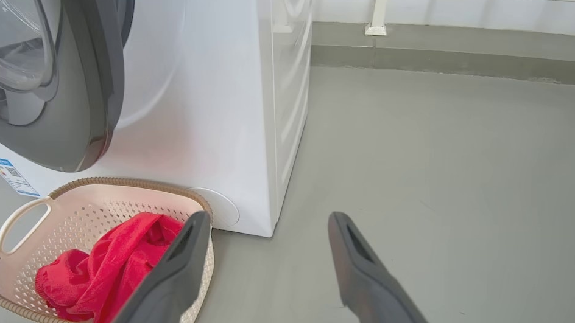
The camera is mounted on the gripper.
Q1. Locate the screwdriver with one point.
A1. not in frame

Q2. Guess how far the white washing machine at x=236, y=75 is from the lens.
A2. ~0.308 m

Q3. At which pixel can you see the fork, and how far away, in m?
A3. no fork in this image

